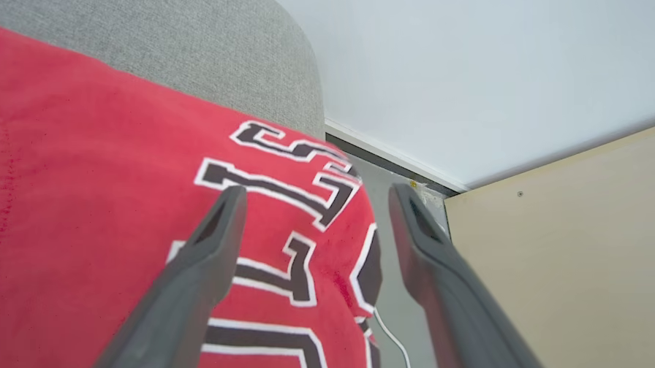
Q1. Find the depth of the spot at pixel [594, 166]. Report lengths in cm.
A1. From the viewpoint of this photo, the spot at pixel [594, 166] is 76.2 cm away.

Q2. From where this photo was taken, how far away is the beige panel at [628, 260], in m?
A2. The beige panel at [628, 260] sits 0.679 m from the camera.

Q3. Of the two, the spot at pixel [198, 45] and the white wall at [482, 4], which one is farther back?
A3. Between the white wall at [482, 4] and the spot at pixel [198, 45], the one that lies farther from the camera is the white wall at [482, 4].

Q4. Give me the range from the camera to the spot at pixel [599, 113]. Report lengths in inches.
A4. From where the picture was taken, the spot at pixel [599, 113] is about 27.5 in away.

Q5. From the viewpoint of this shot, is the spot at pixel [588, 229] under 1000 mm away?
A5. yes

